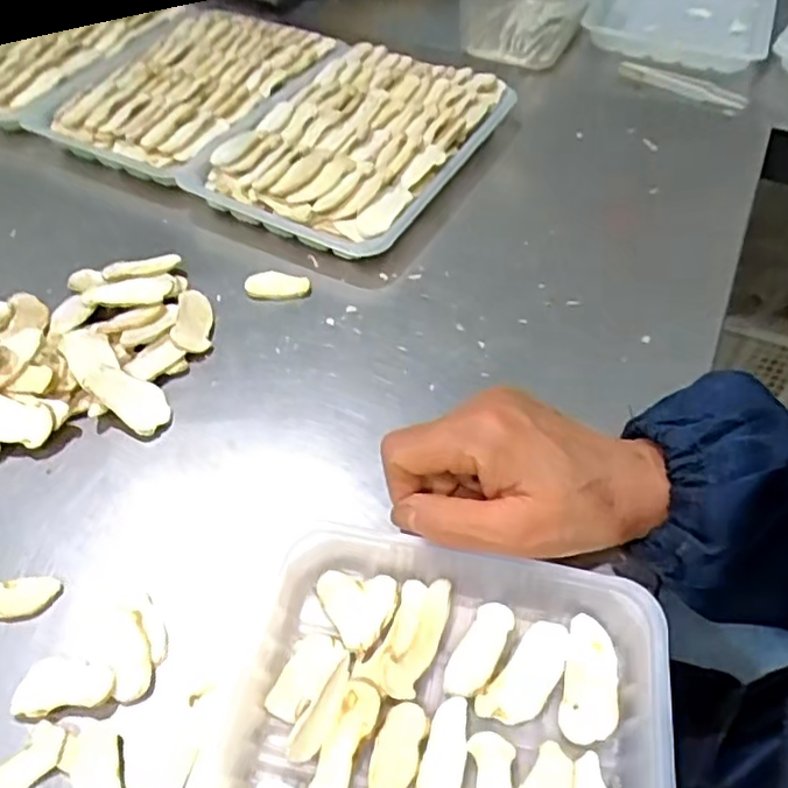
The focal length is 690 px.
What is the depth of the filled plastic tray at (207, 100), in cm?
55.7
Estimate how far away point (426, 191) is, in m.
0.486
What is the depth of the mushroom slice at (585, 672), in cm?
27.5
